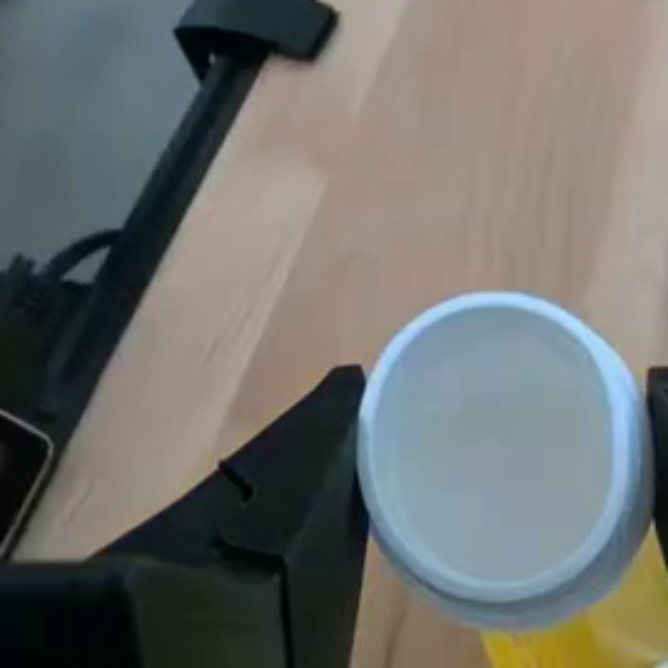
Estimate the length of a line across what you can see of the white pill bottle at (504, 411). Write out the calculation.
True size ≈ 3.7 cm
Endpoints: (504, 292), (504, 629)
Size in the image = 629 - 292 = 337 px
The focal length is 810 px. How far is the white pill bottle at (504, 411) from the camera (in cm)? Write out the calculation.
Distance from the camera = focal length · true size / size in the image = 810 · 3.7 / 337 = 8.9 cm
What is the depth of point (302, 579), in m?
0.067
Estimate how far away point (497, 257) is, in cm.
25.3
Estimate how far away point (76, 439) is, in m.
0.237
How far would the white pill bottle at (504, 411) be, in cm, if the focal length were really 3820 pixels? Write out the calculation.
Distance from the camera = focal length · true size / size in the image = 3820 · 3.7 / 337 = 41.9 cm
